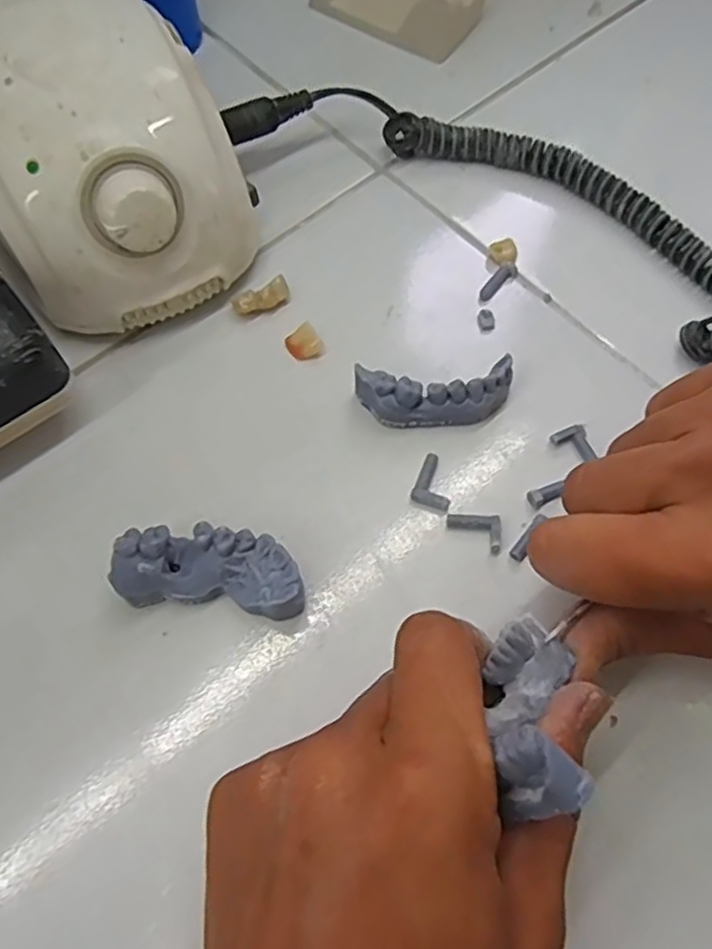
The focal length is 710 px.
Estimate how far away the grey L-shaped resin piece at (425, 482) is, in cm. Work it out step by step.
Endpoints: (431, 453), (431, 511)
Physical size ≈ 2.3 cm
Size in the image = 511 - 453 = 58 px
Depth = focal length × physical size / size in the image = 710 × 2.3 / 58 = 28.2 cm
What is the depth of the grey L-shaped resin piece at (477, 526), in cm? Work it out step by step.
Endpoints: (446, 526), (501, 526)
Physical size ≈ 2.1 cm
Size in the image = 501 - 446 = 55 px
Depth = focal length × physical size / size in the image = 710 × 2.1 / 55 = 27.1 cm
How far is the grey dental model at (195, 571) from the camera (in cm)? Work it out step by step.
Endpoints: (110, 561), (303, 580)
Physical size ≈ 7.0 cm
Size in the image = √((303 - 110)² + (580 - 561)²) = 194 px
Depth = focal length × physical size / size in the image = 710 × 7.0 / 194 = 25.6 cm
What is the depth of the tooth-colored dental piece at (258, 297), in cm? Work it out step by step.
Endpoints: (235, 312), (288, 286)
Physical size ≈ 2.7 cm
Size in the image = √((288 - 235)² + (312 - 286)²) = 59 px
Depth = focal length × physical size / size in the image = 710 × 2.7 / 59 = 32.5 cm
